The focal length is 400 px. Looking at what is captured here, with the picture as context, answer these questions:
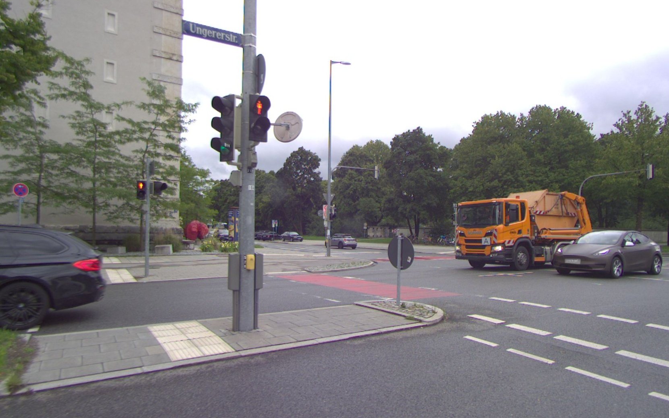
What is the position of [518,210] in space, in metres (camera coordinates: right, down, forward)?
(7.35, 0.05, 16.07)

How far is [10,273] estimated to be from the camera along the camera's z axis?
17.8 ft

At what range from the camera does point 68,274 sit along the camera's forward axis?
5820mm

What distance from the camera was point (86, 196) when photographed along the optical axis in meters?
19.7

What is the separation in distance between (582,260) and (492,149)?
30.6m

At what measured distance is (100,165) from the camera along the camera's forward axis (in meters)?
19.8

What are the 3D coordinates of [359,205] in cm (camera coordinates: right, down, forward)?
(383, -52, 6225)

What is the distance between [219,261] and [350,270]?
602cm

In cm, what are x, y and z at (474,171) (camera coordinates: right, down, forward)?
(1544, -400, 4438)

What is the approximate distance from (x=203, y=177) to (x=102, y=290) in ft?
104

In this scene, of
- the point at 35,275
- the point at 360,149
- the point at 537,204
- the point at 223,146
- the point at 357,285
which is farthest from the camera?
the point at 360,149

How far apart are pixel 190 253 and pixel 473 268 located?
13691mm

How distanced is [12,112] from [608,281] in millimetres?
27385

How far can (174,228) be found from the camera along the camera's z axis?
2472 centimetres

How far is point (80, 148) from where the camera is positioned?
727 inches

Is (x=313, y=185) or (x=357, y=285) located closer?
(x=357, y=285)

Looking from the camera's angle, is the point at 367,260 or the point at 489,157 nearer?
the point at 367,260

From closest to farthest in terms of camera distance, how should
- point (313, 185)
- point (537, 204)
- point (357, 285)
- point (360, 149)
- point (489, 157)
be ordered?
point (357, 285), point (537, 204), point (489, 157), point (360, 149), point (313, 185)

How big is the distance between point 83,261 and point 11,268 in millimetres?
873

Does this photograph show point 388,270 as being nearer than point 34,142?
Yes

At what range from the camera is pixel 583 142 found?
41670 millimetres

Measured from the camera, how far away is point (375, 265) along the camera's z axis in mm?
17172

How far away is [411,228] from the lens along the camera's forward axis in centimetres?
5756
